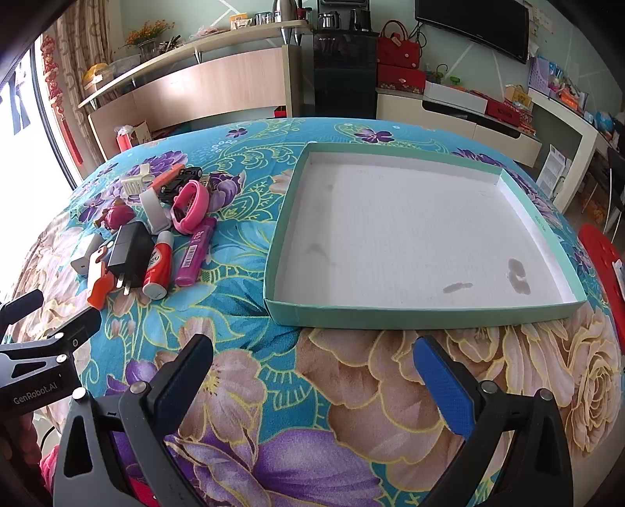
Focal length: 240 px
Is pixel (193, 96) in excess of 650 millimeters from the lens? True or false? Answer: true
Is pixel (207, 278) in excess of 440 millimeters from the lens? True or false? Answer: false
Is pixel (269, 166) in excess of 400 millimeters from the lens? True or false? Answer: false
Is pixel (322, 145) in excess of 500 millimeters from the lens? True or false? Answer: false
Is pixel (150, 92) in excess of 500 millimeters from the lens? True or false? Answer: true
Is pixel (426, 84) in excess of 500 millimeters from the lens? True or false? Answer: true
I'd like the distance from the camera to pixel (394, 232). Report lengths in mm. Number only. Answer: 207
Pixel (426, 84) from pixel (394, 232), distance, in mm? Number only. Answer: 1461
